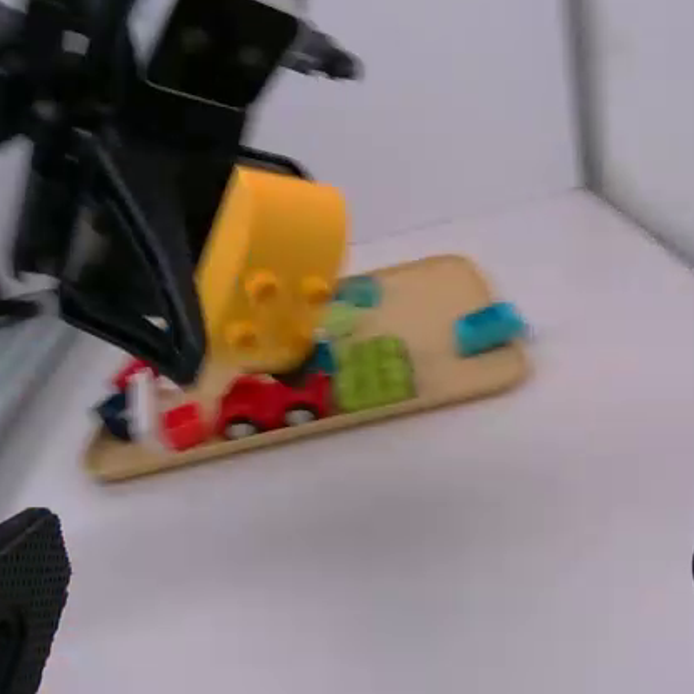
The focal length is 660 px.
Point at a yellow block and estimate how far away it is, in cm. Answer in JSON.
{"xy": [274, 252], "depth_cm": 17.2}
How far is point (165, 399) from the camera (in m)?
0.572
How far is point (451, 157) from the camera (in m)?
0.842
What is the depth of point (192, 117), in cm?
22.3
